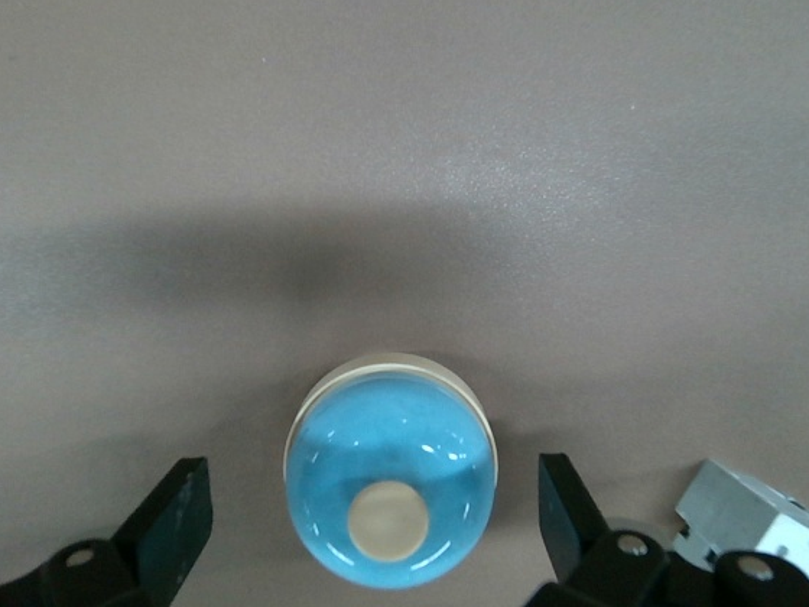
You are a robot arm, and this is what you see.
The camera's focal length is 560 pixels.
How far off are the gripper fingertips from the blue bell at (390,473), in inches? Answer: Roughly 1.1in.
